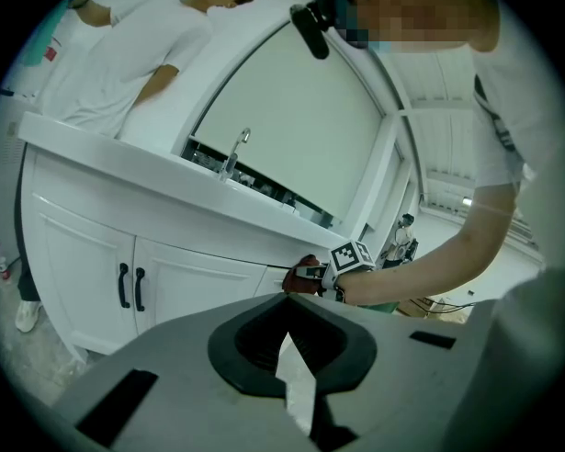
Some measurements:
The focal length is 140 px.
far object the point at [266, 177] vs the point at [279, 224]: The point at [266, 177].
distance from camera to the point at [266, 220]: 254mm.
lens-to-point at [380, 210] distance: 1936mm.
